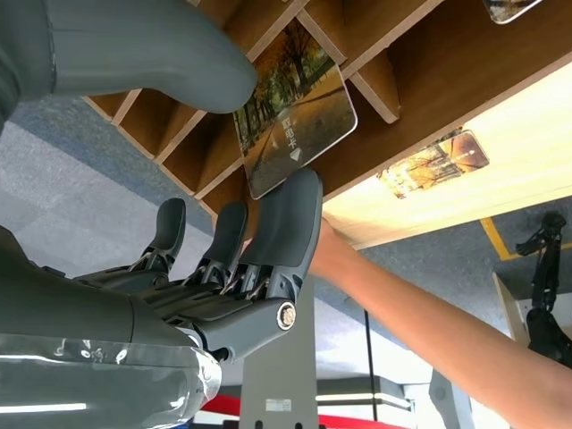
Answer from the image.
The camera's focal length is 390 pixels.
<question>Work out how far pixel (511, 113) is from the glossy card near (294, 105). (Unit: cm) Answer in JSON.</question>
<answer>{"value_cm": 23.3}</answer>
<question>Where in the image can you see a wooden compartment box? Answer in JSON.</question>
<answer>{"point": [417, 54]}</answer>
